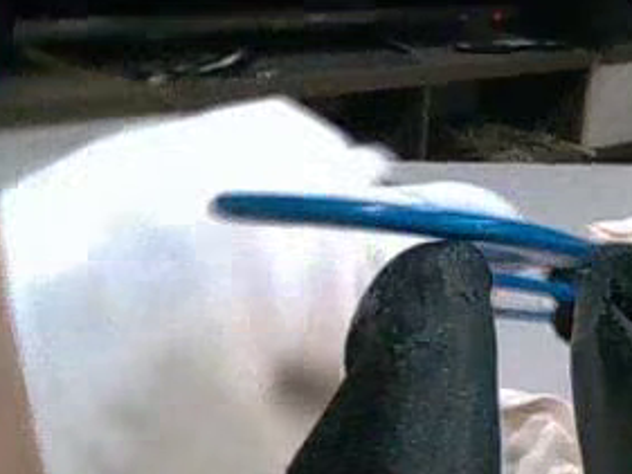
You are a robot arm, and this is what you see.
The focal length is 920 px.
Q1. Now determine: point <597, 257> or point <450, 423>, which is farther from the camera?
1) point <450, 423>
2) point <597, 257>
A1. 2

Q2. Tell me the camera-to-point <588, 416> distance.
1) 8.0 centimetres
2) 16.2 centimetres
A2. 1

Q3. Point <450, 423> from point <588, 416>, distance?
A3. 2.0 centimetres

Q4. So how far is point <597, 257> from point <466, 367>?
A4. 2.4 centimetres

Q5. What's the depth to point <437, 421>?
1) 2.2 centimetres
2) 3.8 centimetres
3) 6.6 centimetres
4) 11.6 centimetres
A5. 3

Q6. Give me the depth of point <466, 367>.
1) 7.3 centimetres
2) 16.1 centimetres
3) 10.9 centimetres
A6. 1

